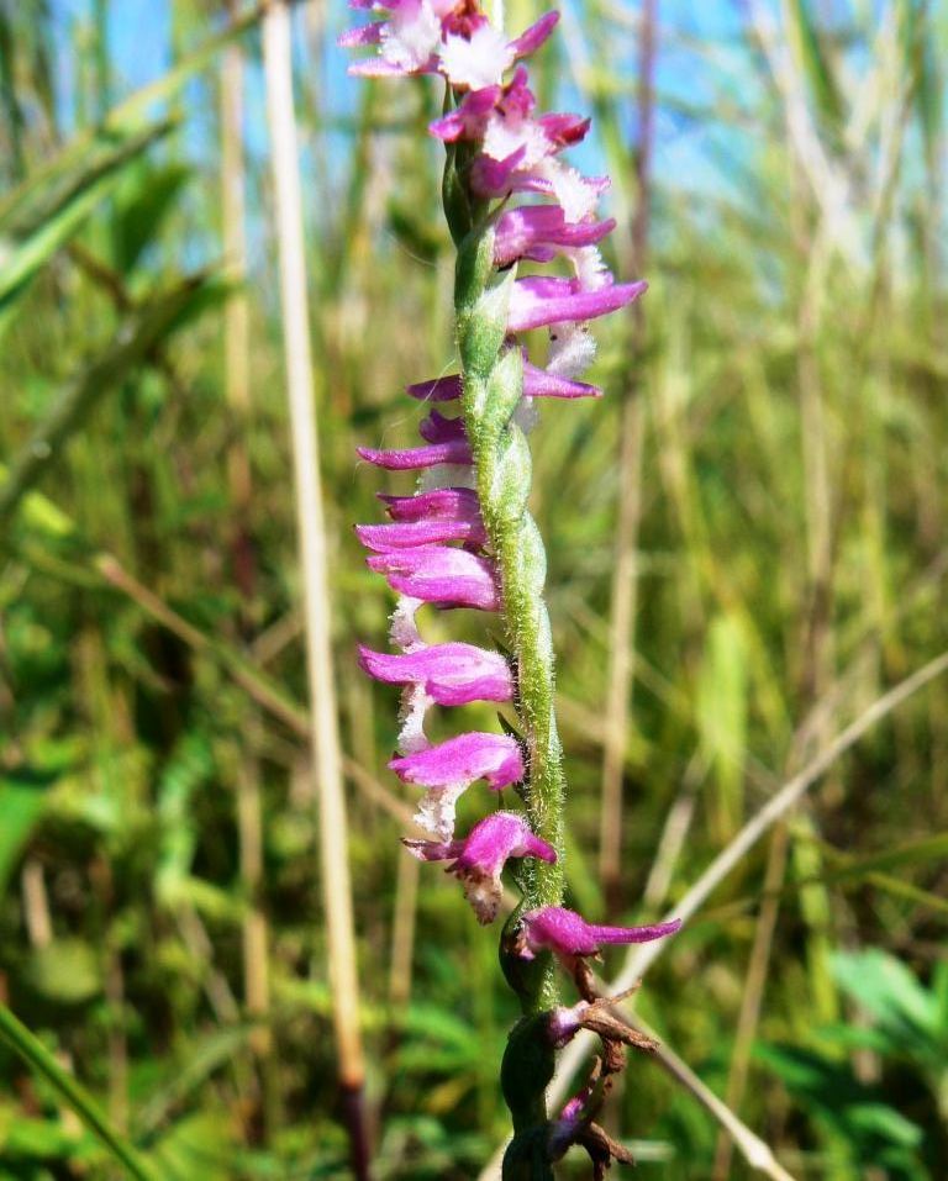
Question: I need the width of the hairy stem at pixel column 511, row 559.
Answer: 2 millimeters.

